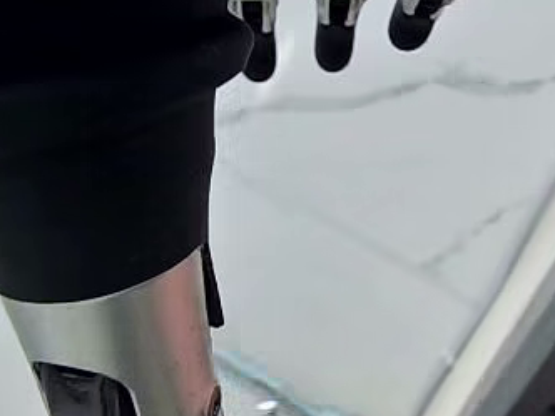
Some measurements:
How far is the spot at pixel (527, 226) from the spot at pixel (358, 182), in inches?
5.7
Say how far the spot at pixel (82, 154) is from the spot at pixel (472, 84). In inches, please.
17.0
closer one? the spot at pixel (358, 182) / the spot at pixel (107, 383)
spot at pixel (107, 383)
